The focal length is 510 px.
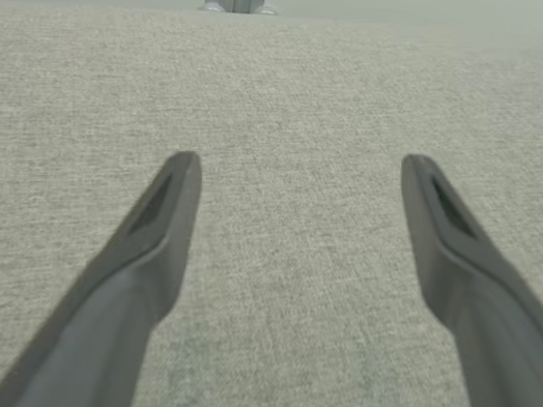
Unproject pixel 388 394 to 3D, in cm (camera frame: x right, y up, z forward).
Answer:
(3.1, -5.1, 14.1)

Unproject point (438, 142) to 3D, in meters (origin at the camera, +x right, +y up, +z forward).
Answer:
(0.077, 0.028, 0.229)

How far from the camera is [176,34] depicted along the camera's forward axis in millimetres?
272

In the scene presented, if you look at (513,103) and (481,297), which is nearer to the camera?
(481,297)

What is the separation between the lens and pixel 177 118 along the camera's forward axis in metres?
0.209

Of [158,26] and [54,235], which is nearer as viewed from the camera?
[54,235]

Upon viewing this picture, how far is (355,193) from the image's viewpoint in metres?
0.193

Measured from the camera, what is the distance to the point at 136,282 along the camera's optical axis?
0.079 m

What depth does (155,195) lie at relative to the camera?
93mm

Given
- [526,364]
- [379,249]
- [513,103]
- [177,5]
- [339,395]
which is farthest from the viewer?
[177,5]

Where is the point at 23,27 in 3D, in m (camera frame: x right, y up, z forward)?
(-0.126, 0.090, 0.250)

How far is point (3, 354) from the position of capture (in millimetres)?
131

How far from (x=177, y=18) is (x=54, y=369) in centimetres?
26.3

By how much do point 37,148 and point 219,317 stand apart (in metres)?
0.093

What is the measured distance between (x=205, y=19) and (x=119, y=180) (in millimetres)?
157

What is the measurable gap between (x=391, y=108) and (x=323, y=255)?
0.352 feet

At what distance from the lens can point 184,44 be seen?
0.262m

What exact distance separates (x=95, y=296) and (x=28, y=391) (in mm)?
15

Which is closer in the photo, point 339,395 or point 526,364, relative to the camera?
point 526,364

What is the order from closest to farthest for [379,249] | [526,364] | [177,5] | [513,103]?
1. [526,364]
2. [379,249]
3. [513,103]
4. [177,5]

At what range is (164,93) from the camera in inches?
8.66

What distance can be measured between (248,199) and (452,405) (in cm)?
8.9

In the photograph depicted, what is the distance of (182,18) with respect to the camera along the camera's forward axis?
293mm
